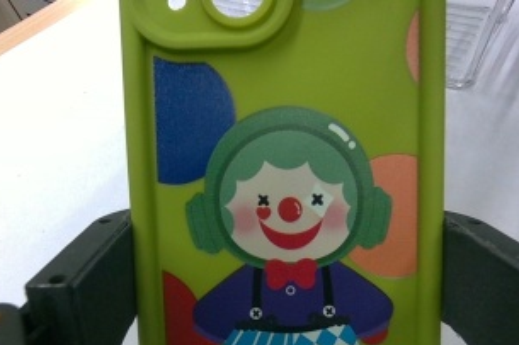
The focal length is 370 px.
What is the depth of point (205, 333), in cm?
8.2
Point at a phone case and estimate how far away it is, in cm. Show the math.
Pixel: (285, 89)
Endpoints: (131, 203), (441, 203)
Size in pixels = 441 - 131 = 310 px
Physical size: about 6.6 cm
Distance = focal length * physical size / size in pixels = 370 * 6.6 / 310 = 7.9 cm
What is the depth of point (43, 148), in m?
0.250
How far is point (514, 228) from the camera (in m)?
0.174
